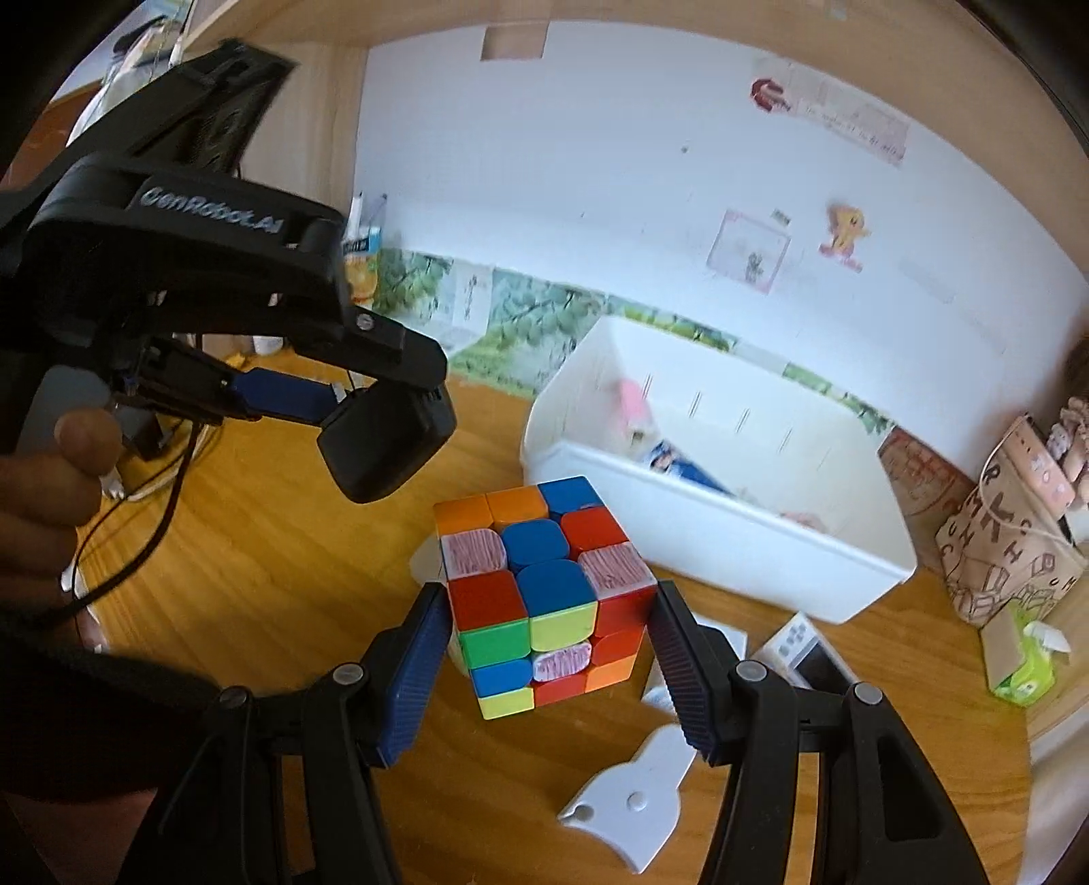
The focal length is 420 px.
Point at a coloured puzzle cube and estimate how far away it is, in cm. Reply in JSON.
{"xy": [550, 585], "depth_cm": 11.0}
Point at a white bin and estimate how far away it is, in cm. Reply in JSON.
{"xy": [784, 446], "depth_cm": 43.8}
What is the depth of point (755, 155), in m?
0.28
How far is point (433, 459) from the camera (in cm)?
35.7
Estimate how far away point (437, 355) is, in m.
0.13
